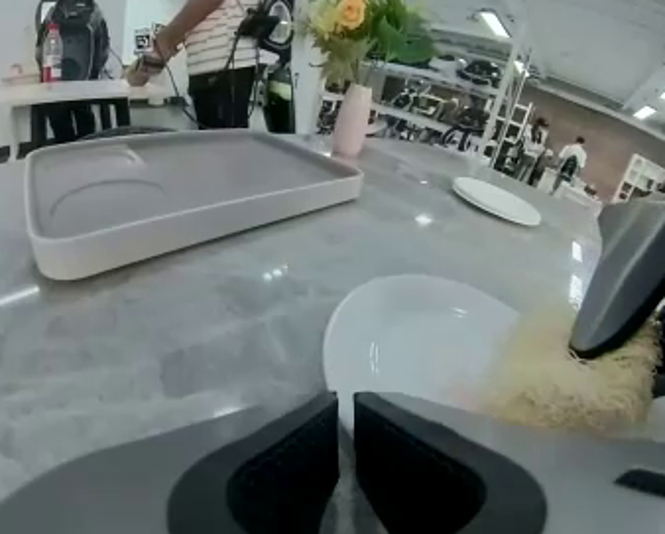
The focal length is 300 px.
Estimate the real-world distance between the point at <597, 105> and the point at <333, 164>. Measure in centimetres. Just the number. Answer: 579.3
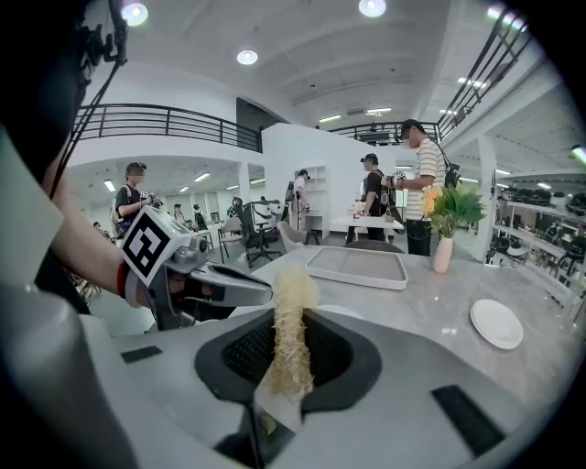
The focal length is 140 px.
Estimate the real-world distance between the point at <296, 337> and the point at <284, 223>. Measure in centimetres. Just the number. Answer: 127.7
